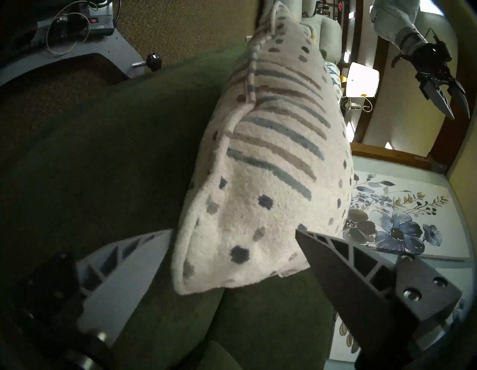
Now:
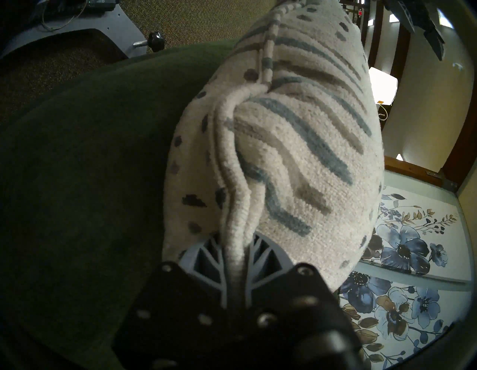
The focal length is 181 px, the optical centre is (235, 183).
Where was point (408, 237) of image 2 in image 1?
[400, 220]
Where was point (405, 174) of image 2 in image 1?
[393, 161]
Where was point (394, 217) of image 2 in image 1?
[385, 203]
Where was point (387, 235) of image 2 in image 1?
[380, 220]
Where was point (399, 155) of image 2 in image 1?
[387, 143]
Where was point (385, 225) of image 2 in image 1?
[377, 211]
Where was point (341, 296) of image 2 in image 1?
hidden
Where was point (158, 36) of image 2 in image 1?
[155, 56]
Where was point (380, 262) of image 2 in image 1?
[375, 245]
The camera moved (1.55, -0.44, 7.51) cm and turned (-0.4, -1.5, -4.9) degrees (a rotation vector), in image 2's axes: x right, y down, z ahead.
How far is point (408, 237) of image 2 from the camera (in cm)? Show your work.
In image 1: (400, 220)
Lens distortion: too large to triangulate
Estimated depth ≈ 107.8 cm
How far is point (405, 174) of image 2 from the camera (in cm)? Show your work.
In image 1: (393, 161)
Lens distortion: too large to triangulate
Estimated depth ≈ 161.4 cm
